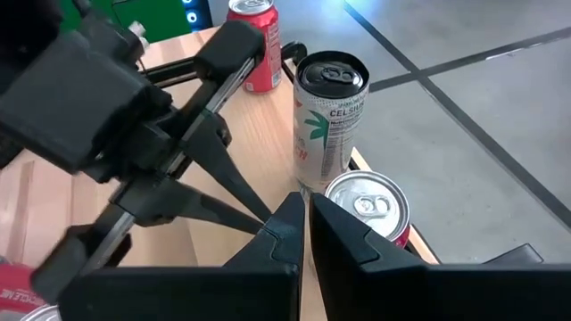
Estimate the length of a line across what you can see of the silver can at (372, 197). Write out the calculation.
Actual size ~ 5.3 cm
Opposite edges: (340, 175), (409, 224)
Size in pixels = sqrt((409 - 340)**2 + (224 - 175)**2) = 85 px
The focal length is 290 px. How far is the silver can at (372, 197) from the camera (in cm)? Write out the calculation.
Depth = focal length * actual size / size in pixels = 290 * 5.3 / 85 = 18.1 cm
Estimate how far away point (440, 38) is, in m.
1.948
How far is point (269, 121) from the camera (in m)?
0.397
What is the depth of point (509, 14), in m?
2.069
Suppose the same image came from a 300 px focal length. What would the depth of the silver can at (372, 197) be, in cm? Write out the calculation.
Depth = focal length * actual size / size in pixels = 300 * 5.3 / 85 = 18.7 cm
